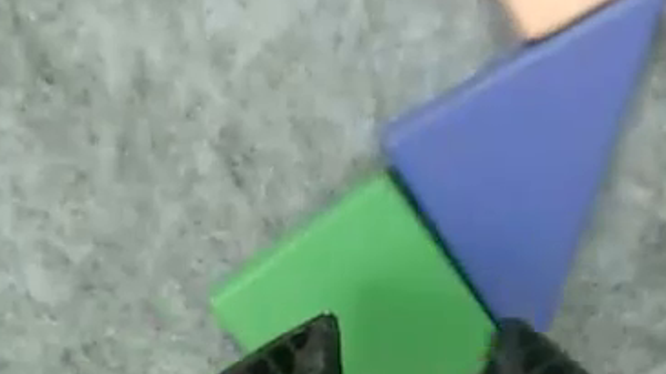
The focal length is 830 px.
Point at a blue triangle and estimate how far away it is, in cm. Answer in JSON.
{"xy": [500, 161], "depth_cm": 12.7}
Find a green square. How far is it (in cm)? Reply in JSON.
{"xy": [365, 261], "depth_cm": 13.1}
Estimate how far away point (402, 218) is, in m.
0.13
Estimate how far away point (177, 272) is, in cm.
13.9
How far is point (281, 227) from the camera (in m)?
0.14
